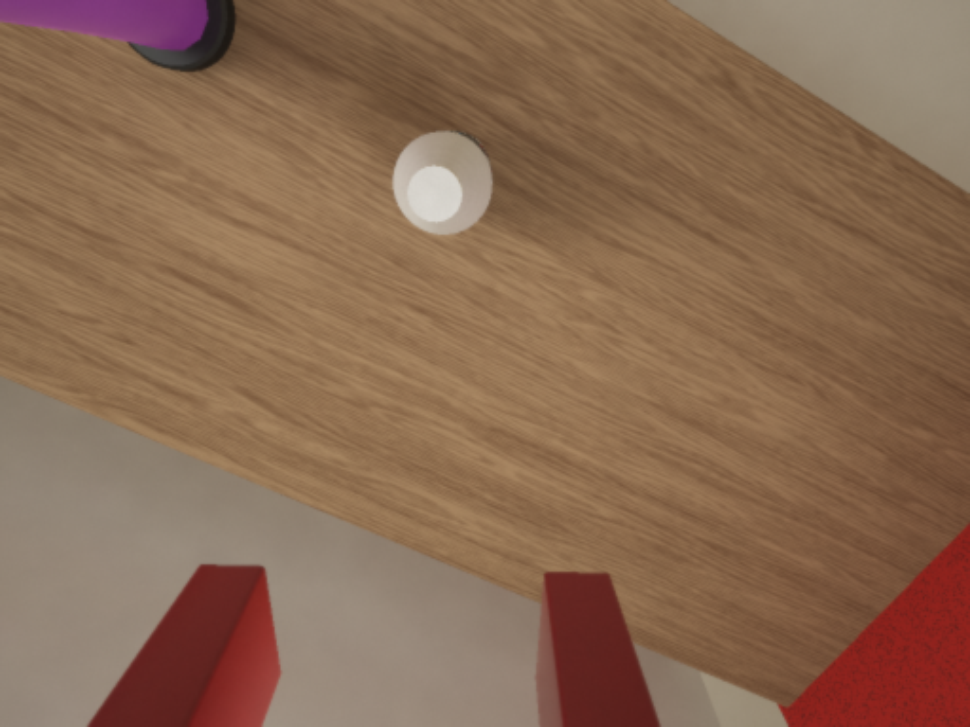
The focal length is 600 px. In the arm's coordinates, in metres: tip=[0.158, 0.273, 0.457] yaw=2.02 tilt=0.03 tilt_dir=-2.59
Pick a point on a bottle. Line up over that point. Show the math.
Bottle: pixel (440, 184)
Going straight down, the gripper lands at: (474, 211)
Error right in the picture ≈ -0.014 m
Error up in the picture ≈ 0.039 m
Picture right, in the arm's axes = (cos(yaw), sin(yaw)) = (cos(2.02), sin(2.02)) = (-0.434, 0.901)
Picture up, in the arm's axes = (-sin(yaw), cos(yaw)) = (-0.901, -0.434)
Move = error right * picture right + error up * picture up = -0.014 * (-0.434, 0.901) + 0.039 * (-0.901, -0.434) = (-0.029, -0.030) m
Goal = tip + move = (0.158, 0.273) + (-0.029, -0.030) = (0.129, 0.243) m
Length of the move = sqrt((-0.029)^2 + (-0.030)^2) = 0.042 m
Already lined up (within 0.02 m)? 0.042 >= 0.02, so no
